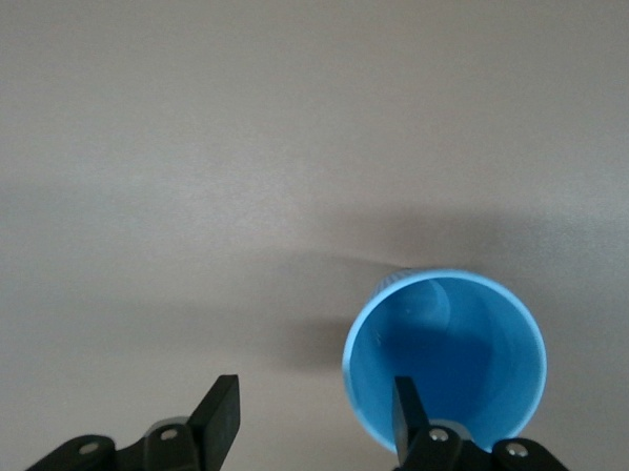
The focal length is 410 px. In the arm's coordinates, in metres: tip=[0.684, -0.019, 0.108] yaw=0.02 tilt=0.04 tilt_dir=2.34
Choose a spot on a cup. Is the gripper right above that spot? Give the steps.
Cup: pixel (463, 347)
Where the gripper would land: (328, 340)
Offset right in the picture ≈ 0.081 m
Offset up in the picture ≈ 0.003 m
Picture right, in the arm's axes = (cos(yaw), sin(yaw)) = (cos(0.02), sin(0.02)) = (1.000, 0.020)
Picture up, in the arm's axes = (-sin(yaw), cos(yaw)) = (-0.020, 1.000)
Move = offset right · picture right + offset up · picture up = 0.081 · (1.000, 0.020) + 0.003 · (-0.020, 1.000) = (0.081, 0.005) m
Target = tip + move = (0.684, -0.019) + (0.081, 0.005) = (0.765, -0.014) m
Distance to move = √(0.081² + 0.005²) = 0.081 m
Lined up (within 0.02 m)? 0.081 ≥ 0.02, so no
